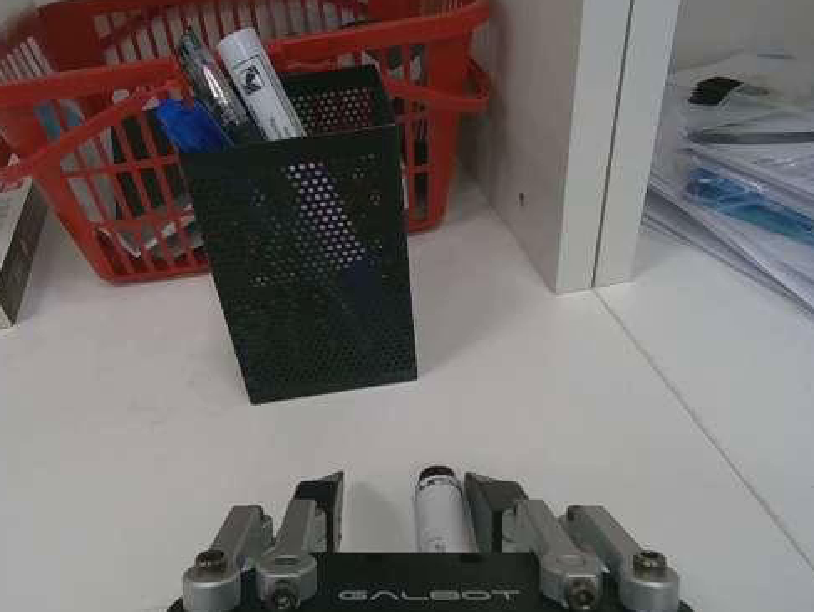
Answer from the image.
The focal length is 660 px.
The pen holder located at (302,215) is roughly 7 centimetres across.
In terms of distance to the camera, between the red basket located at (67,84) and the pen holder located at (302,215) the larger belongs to the red basket.
